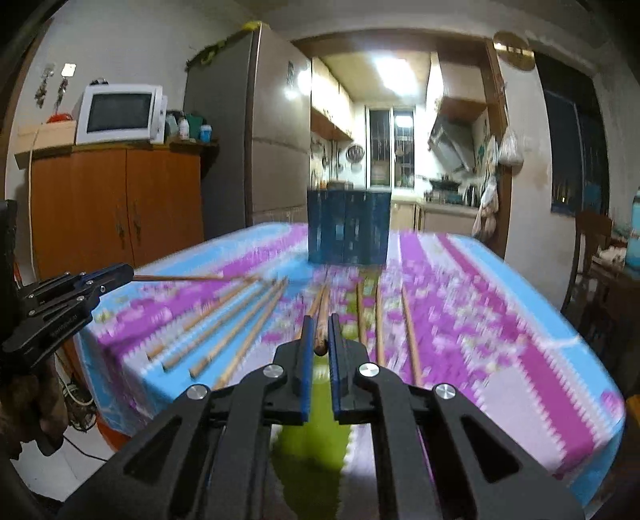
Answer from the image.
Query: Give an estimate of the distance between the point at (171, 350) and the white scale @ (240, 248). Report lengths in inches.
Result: not in the image
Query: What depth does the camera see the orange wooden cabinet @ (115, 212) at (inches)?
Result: approx. 25.5 inches
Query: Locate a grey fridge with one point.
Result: (275, 135)
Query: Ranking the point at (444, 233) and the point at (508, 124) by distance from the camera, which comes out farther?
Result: the point at (444, 233)
